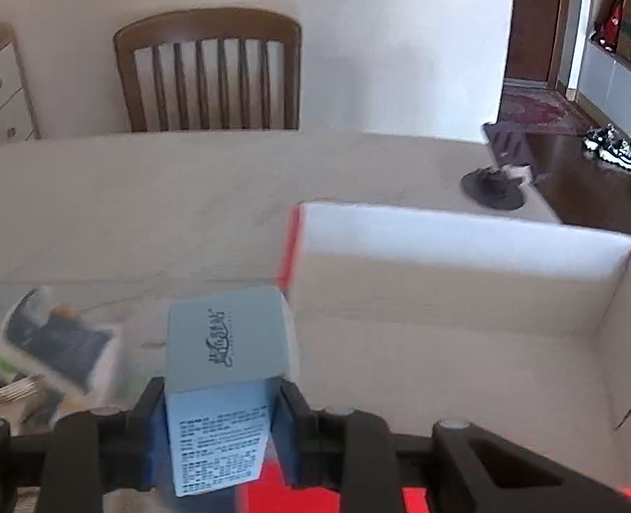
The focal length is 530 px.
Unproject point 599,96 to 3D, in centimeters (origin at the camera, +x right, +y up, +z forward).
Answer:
(164.8, 88.9, 262.0)

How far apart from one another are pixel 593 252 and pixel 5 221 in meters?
0.60

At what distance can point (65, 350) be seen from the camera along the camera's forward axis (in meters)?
0.33

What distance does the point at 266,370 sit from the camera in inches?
4.41

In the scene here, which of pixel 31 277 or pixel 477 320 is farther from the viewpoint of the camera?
pixel 31 277

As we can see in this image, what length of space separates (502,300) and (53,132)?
1338mm

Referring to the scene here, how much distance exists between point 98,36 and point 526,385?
49.40 inches

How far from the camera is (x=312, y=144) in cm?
68.6

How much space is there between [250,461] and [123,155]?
1.986ft

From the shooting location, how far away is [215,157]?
0.65 meters

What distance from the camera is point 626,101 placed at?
2.36 metres

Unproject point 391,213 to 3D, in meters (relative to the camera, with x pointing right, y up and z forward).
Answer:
(0.056, 0.031, 0.384)

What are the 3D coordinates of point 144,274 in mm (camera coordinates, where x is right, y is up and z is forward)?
(-161, -16, 483)

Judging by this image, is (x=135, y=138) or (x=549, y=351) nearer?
(x=549, y=351)

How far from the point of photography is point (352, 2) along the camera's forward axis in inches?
47.38

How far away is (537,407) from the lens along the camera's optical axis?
38.0 cm

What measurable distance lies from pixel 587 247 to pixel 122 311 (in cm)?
39.5

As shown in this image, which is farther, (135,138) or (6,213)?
(135,138)

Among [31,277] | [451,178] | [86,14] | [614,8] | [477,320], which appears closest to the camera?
[477,320]

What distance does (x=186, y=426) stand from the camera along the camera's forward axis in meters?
0.12

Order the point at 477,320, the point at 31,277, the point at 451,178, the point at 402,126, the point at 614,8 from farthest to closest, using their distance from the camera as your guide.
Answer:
the point at 614,8, the point at 402,126, the point at 451,178, the point at 31,277, the point at 477,320

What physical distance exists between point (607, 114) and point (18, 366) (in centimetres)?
303.1

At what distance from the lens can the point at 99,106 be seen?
1311 millimetres
